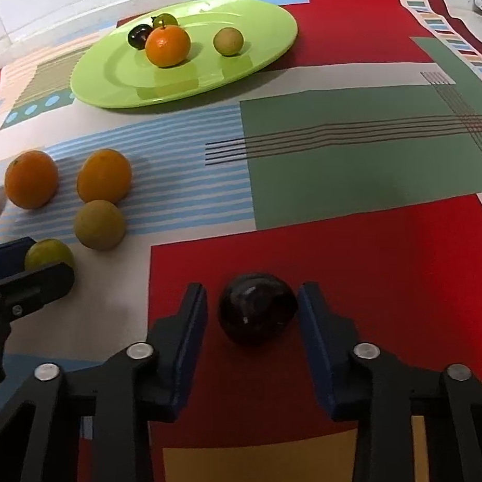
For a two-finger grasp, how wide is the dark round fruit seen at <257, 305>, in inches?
Roughly 1.1in
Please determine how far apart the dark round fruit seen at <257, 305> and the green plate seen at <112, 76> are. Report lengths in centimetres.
Roughly 25.0cm
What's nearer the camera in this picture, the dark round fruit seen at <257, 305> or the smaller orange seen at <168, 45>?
The dark round fruit
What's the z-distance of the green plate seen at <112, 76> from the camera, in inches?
Roughly 10.2in
